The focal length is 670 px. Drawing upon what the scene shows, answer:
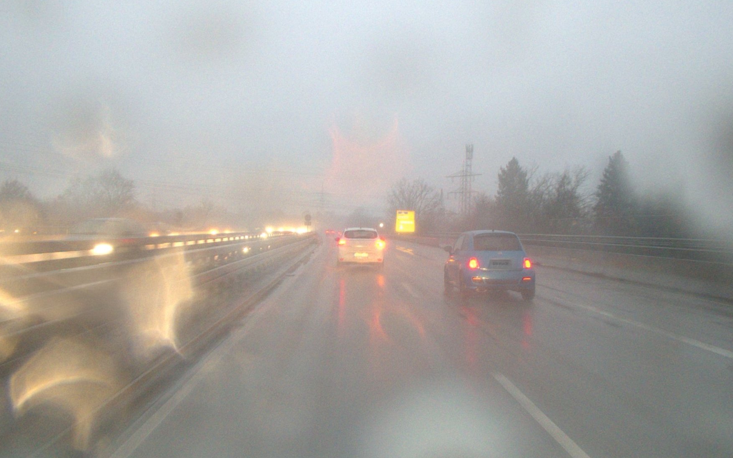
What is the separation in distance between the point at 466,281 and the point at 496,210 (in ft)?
5.03

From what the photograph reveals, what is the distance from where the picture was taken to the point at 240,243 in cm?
2676

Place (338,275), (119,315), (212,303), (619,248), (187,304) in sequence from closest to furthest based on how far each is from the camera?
(119,315), (187,304), (212,303), (338,275), (619,248)

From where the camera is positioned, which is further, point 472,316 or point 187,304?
point 472,316

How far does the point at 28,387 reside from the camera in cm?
582

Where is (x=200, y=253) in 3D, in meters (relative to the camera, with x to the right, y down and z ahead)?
(-4.62, 0.65, 18.71)

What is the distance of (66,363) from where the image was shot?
6.62 meters

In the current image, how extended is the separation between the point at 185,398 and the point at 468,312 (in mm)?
8431

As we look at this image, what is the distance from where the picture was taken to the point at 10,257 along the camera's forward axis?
800 cm

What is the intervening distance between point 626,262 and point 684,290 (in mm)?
4692

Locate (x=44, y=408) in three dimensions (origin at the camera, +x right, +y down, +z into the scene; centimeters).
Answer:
(-251, 133, 524)

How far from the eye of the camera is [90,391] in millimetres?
5686

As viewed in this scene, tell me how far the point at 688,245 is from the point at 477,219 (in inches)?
438

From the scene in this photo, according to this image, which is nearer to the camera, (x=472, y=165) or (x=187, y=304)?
(x=187, y=304)

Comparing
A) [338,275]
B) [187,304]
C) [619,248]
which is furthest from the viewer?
[619,248]

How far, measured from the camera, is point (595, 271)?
13.6 metres

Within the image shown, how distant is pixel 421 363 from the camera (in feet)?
25.5

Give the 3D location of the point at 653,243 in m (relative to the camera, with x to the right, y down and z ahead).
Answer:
(10.21, 0.49, 24.07)

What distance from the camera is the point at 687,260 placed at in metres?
18.1

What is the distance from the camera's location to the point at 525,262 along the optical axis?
13.8m

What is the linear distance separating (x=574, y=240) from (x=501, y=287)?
1.78m

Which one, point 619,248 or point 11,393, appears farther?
point 619,248

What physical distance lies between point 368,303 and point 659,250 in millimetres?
10312
